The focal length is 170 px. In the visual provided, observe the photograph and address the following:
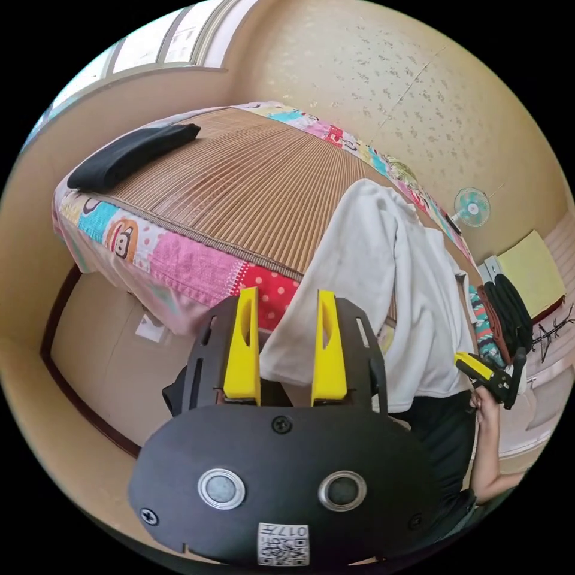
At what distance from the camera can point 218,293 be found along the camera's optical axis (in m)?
0.212

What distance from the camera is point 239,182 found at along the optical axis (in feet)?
0.954

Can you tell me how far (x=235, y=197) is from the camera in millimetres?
268

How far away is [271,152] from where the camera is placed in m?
0.396

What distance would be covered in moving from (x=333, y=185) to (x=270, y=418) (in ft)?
1.681

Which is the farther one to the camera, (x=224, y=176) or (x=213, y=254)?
(x=224, y=176)

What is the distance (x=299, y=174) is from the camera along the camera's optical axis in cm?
37.7

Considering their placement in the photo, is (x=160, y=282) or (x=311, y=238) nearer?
(x=160, y=282)

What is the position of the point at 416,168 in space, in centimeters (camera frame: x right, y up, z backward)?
(122.5, 120.6, -108.6)

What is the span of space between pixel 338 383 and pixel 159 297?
0.322 m

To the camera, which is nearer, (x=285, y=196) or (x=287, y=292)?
(x=287, y=292)

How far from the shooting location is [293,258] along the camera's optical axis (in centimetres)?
25.0

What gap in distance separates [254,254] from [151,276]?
165 mm

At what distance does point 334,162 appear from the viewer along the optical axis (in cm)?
51.6

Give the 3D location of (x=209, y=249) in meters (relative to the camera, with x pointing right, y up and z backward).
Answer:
(-0.114, 0.060, -0.216)

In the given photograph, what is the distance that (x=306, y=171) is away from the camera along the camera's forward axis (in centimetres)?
40.1

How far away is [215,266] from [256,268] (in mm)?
56
